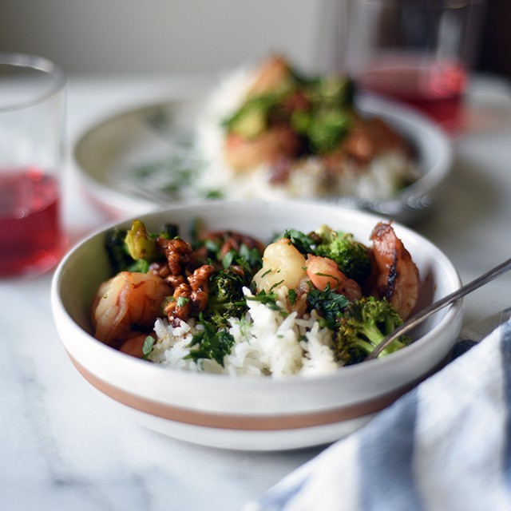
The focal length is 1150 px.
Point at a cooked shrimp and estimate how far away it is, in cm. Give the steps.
Pixel: (394, 270)
Opposite edges: (380, 222), (407, 317)
Apparent size = √((407 - 380)² + (317 - 222)²) = 99 px
Real size ≈ 4.5 cm
Depth = focal length · real size / apparent size = 1150 · 4.5 / 99 = 52.3 cm
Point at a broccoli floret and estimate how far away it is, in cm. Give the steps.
Pixel: (366, 330)
Opposite edges: (335, 352), (395, 310)
Apparent size = √((395 - 335)² + (352 - 310)²) = 73 px
Real size ≈ 3.2 cm
Depth = focal length · real size / apparent size = 1150 · 3.2 / 73 = 50.4 cm
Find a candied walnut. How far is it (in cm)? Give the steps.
Pixel: (189, 296)
Opposite edges: (170, 322), (211, 266)
Apparent size = √((211 - 170)² + (322 - 266)²) = 69 px
Real size ≈ 3.2 cm
Depth = focal length · real size / apparent size = 1150 · 3.2 / 69 = 53.3 cm
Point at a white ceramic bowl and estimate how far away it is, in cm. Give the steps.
Pixel: (253, 396)
Opposite edges: (65, 345), (451, 345)
Apparent size = 451 - 65 = 386 px
Real size ≈ 15.9 cm
Depth = focal length · real size / apparent size = 1150 · 15.9 / 386 = 47.4 cm
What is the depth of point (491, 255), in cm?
68.4
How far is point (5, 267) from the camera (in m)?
0.66
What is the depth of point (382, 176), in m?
0.76
